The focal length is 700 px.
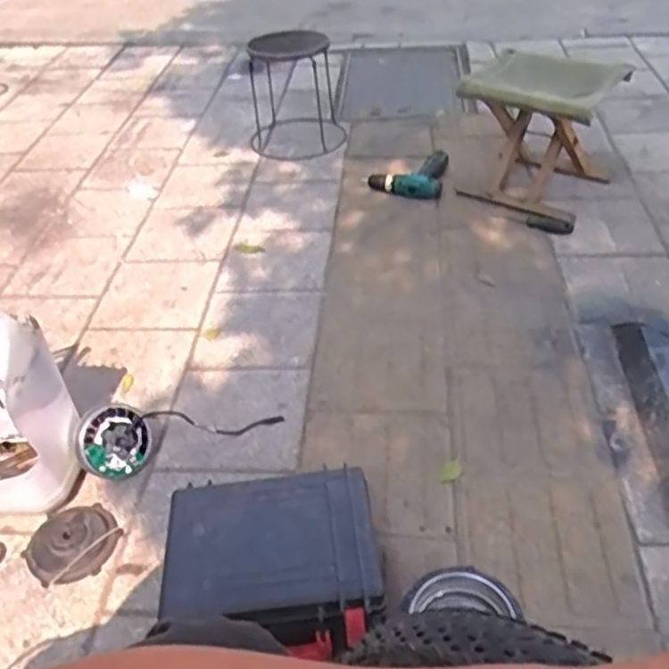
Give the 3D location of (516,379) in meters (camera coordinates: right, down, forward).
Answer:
(0.324, 0.080, 1.245)

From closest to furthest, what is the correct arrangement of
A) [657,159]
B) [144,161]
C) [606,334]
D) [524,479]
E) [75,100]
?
[524,479], [606,334], [657,159], [144,161], [75,100]

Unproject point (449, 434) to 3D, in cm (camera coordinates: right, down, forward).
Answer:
(19.1, 16.7, 117.1)

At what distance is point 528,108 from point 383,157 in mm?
454

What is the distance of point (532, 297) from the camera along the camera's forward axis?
4.616 ft

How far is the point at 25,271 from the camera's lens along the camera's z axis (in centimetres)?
161.5

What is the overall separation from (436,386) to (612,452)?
30.8cm

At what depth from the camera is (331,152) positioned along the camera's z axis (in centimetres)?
193.1

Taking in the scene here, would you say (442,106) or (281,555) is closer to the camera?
(281,555)

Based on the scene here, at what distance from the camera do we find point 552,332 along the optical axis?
1.323 m

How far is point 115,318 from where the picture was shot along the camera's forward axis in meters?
1.439

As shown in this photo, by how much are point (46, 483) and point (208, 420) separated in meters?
0.272

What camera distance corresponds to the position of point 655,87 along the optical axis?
2.072m

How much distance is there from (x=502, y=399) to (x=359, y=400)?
0.810 ft

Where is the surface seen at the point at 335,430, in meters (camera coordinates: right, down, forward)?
(0.002, 0.162, 1.187)

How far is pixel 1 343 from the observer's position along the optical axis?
0.952m

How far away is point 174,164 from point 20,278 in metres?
0.562

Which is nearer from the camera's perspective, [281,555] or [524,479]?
[281,555]

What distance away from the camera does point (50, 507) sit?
1093 millimetres

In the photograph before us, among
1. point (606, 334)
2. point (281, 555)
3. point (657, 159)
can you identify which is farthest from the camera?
point (657, 159)

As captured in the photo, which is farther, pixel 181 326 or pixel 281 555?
pixel 181 326

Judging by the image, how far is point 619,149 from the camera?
1.794m

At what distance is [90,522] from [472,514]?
1.880 feet
